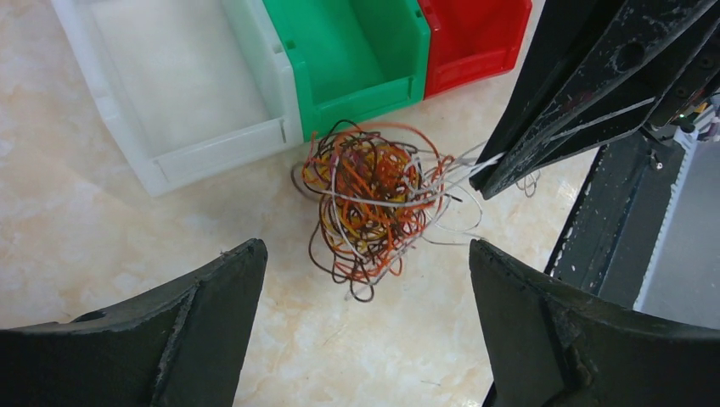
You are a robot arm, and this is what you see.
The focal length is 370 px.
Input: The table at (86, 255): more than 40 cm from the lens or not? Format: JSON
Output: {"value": false}
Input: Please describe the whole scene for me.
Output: A messy clump of thin coloured wires is in the middle of the view, above a light beige table. White, green and red open bins stand in a row at the top, and dark gripper parts reach in from the bottom corners. Another black mechanical arm comes in from the upper right, beyond which the table edge and a dark area below can be seen.
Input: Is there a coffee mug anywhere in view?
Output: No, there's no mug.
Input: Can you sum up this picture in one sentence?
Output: A tangled bundle of orange, brown, yellow and white wires is in front of a gripper, with white, green and red bins behind it on a pale tabletop.
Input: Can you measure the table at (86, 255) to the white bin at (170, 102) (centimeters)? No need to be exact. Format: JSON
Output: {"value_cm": 13}
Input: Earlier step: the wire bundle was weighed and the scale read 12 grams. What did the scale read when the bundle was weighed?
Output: 12 grams
